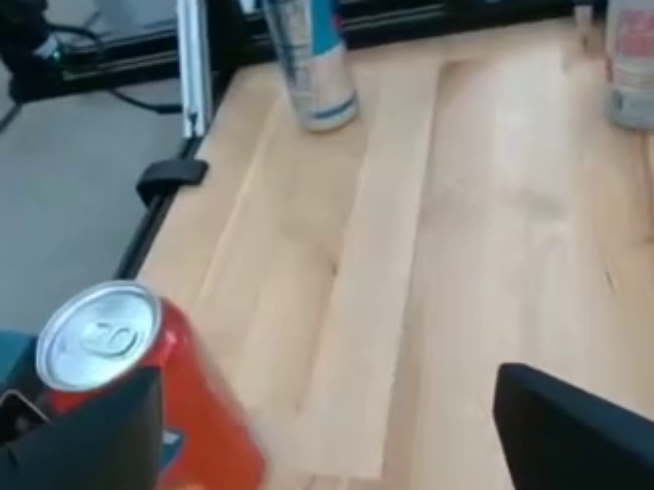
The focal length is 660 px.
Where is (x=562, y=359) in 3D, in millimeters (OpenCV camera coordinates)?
(116, 58, 333)

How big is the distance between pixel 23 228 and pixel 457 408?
78.38 inches

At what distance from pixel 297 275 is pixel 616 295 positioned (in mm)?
183

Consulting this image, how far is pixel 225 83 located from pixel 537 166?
0.32 m

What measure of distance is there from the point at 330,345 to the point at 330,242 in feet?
0.28

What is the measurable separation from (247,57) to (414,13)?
0.16 meters

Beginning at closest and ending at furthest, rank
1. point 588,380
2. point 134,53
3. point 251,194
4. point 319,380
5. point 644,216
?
point 588,380 < point 319,380 < point 644,216 < point 251,194 < point 134,53

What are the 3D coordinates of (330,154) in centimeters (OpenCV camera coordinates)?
(0.1, -6.9, 50.7)

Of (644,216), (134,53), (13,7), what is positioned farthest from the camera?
(134,53)

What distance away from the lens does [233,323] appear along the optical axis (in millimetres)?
404

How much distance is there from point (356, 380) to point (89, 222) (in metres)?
1.76

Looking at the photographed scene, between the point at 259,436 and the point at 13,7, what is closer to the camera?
the point at 259,436

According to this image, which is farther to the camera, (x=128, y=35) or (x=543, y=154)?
(x=128, y=35)

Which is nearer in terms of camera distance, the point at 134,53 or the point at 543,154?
the point at 543,154

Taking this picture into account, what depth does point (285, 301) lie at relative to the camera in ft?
1.34

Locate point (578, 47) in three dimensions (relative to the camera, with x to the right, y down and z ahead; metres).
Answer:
(0.190, -0.150, 0.522)

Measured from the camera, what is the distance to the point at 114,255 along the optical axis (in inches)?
70.94

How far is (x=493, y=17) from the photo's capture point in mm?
567

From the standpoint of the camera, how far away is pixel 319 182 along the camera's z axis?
483 millimetres

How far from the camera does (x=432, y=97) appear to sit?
0.52 metres

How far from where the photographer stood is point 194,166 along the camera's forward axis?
20.80 inches

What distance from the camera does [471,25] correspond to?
57.5 centimetres

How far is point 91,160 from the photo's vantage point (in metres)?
2.21
